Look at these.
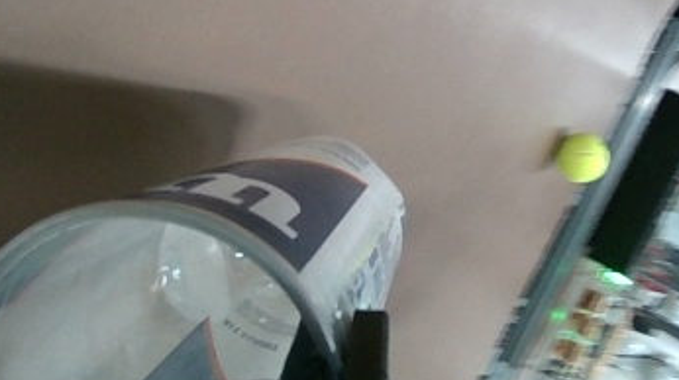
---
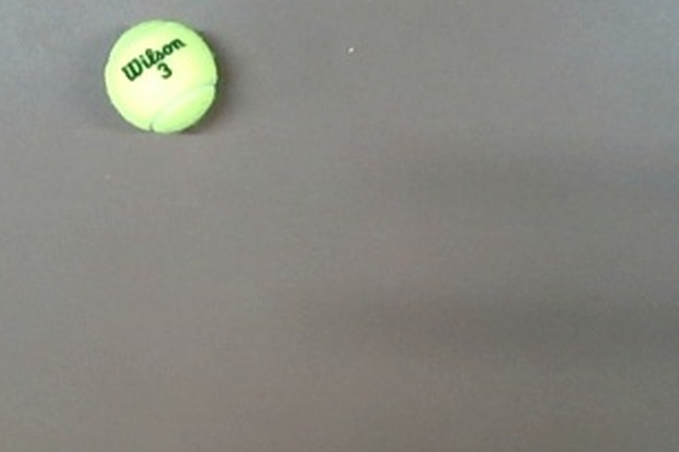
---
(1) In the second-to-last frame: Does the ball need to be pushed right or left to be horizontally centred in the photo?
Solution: Left
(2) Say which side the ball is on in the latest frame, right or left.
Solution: Left
